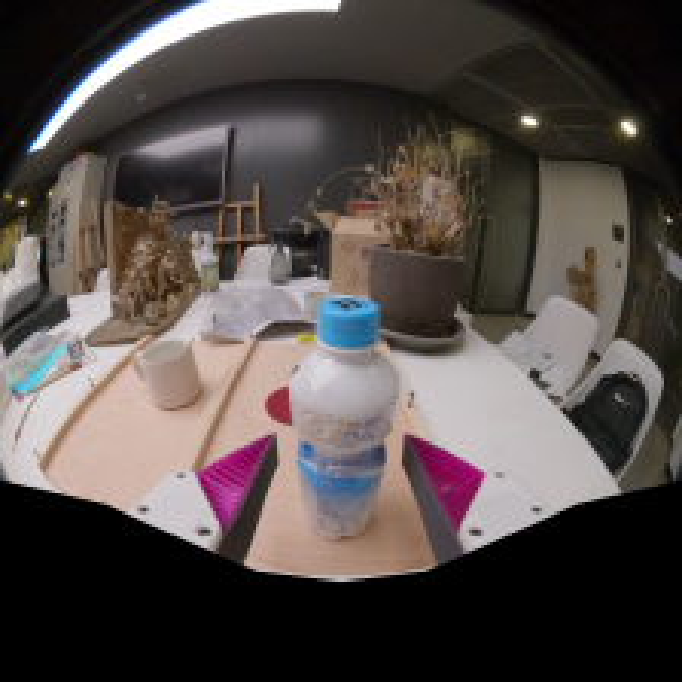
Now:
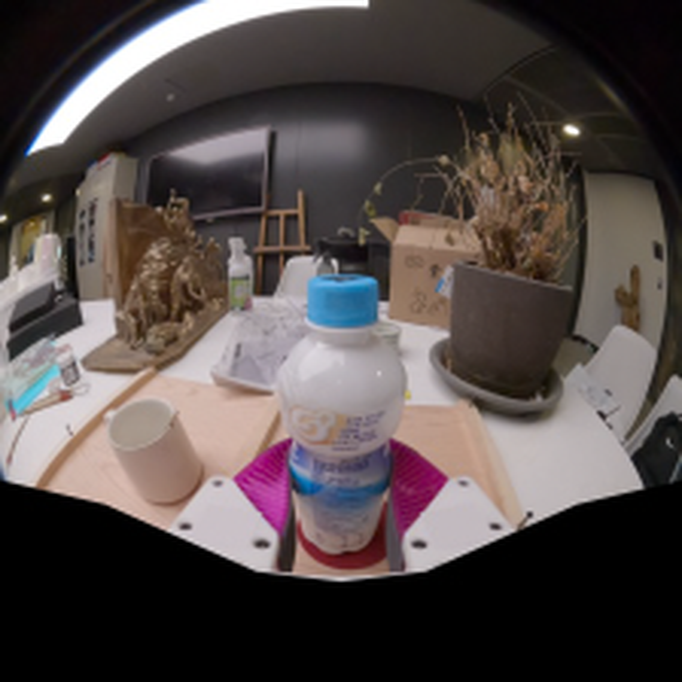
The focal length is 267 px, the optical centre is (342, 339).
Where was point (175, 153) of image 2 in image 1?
[141, 151]
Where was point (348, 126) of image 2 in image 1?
[304, 121]
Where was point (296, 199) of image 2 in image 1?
[252, 192]
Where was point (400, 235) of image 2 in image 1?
[338, 226]
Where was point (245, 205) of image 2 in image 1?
[205, 199]
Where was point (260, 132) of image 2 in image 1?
[221, 128]
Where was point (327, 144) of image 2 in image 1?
[283, 139]
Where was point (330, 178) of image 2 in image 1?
[284, 170]
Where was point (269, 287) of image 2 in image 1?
[227, 273]
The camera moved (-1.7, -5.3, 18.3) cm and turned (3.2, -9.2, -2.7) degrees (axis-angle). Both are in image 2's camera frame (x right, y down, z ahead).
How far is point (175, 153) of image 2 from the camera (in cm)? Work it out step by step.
In image 1: (141, 151)
Lens distortion: too large to triangulate
Estimated depth ≈ 182.8 cm
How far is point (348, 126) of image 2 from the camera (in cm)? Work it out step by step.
In image 1: (304, 121)
Lens distortion: too large to triangulate
Estimated depth ≈ 185.9 cm
